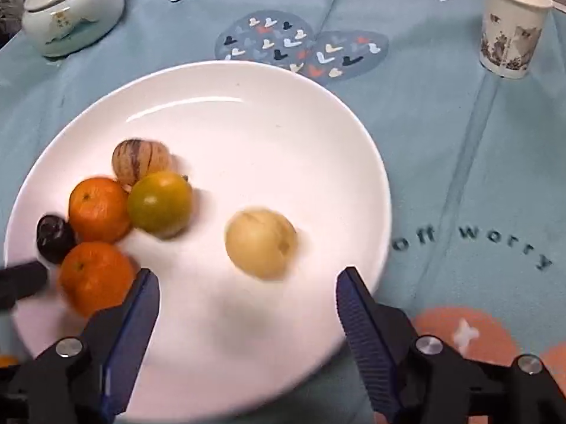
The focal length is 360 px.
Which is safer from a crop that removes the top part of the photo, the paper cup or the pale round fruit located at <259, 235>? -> the pale round fruit
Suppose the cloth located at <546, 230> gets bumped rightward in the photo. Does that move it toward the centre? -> no
